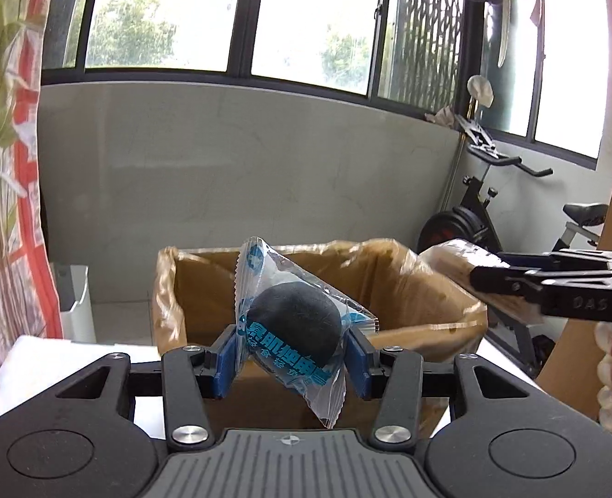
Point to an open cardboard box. (413, 291)
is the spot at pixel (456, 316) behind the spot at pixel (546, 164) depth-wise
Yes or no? no
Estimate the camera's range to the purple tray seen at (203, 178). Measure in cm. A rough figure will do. not in the image
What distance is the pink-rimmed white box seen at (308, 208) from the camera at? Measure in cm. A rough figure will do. not visible
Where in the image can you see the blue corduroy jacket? no blue corduroy jacket in view
